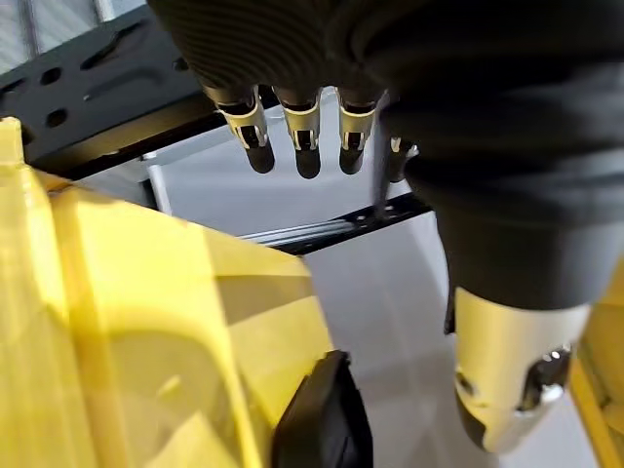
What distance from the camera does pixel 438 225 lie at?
2.84 inches

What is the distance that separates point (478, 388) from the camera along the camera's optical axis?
0.094 metres

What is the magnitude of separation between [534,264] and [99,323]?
0.434 ft

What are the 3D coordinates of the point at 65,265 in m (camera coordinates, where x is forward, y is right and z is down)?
(0.112, -0.092, 0.005)

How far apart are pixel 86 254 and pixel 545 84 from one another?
0.460ft

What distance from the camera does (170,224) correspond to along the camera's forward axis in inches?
6.28

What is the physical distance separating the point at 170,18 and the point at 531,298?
10.2cm

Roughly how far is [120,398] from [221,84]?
11.0 centimetres

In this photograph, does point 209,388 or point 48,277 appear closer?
point 48,277

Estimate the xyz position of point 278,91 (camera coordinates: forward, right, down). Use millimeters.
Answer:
(118, -16, -62)

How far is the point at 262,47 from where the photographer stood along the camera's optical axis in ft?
0.241

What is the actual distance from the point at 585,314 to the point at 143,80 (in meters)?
0.186

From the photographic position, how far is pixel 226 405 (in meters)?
0.153

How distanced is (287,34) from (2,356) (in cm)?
12.6

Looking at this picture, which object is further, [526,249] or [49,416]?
[49,416]

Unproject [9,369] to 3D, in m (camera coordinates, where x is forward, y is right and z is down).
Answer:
(0.094, -0.096, 0.037)

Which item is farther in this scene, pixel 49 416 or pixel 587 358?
pixel 587 358

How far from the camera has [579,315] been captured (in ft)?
0.220

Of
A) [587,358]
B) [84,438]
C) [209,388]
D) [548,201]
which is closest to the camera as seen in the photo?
[548,201]

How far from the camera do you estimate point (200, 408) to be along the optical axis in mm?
137

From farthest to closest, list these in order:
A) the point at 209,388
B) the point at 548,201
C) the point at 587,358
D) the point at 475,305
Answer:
1. the point at 587,358
2. the point at 209,388
3. the point at 475,305
4. the point at 548,201

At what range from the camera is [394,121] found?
6.5cm

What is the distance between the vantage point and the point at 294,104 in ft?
0.464
